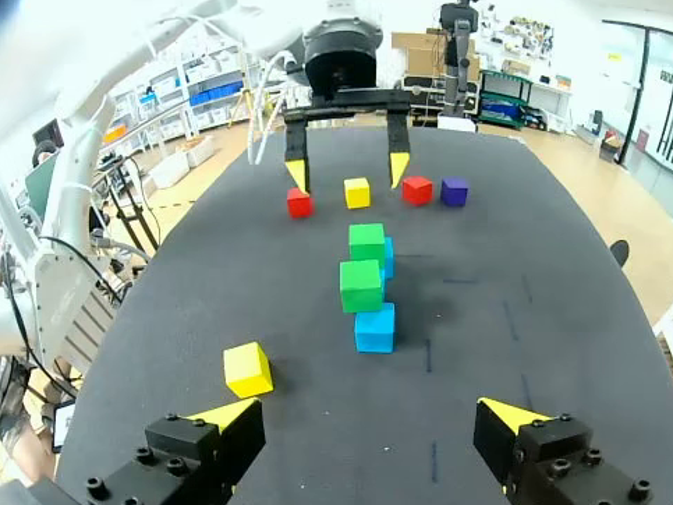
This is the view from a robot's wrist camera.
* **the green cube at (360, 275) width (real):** 3.0 cm
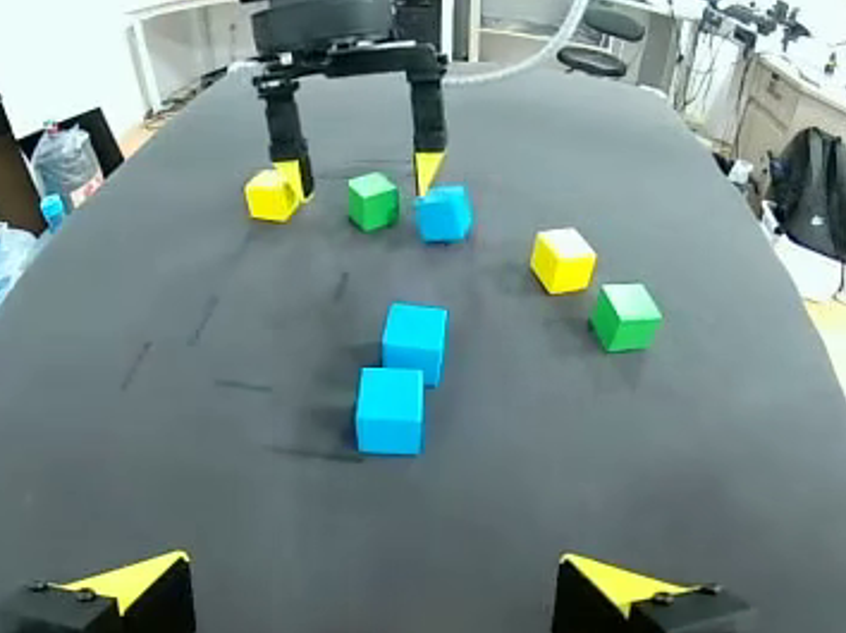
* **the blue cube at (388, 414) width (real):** 2.9 cm
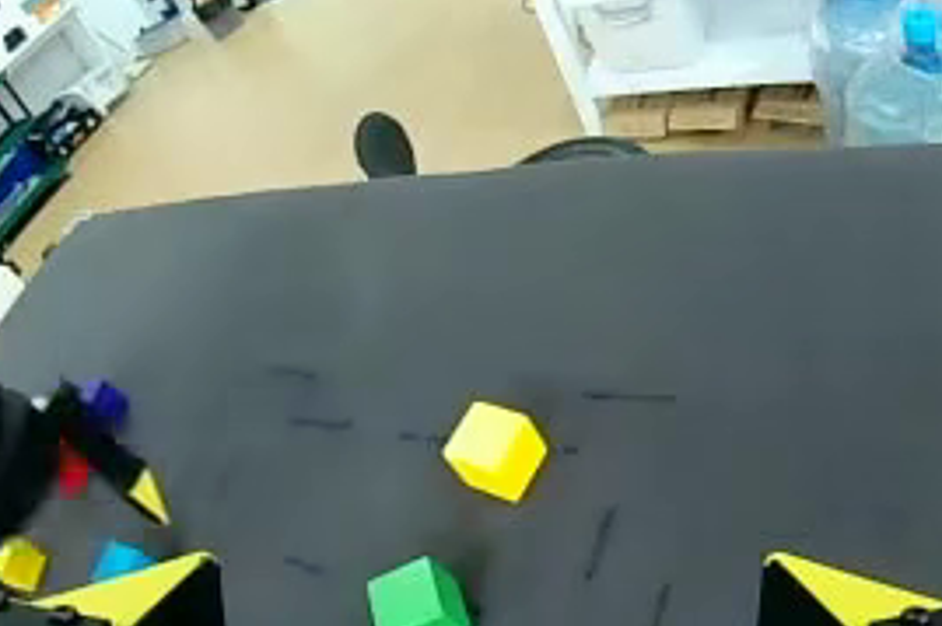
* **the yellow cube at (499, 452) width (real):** 4.1 cm
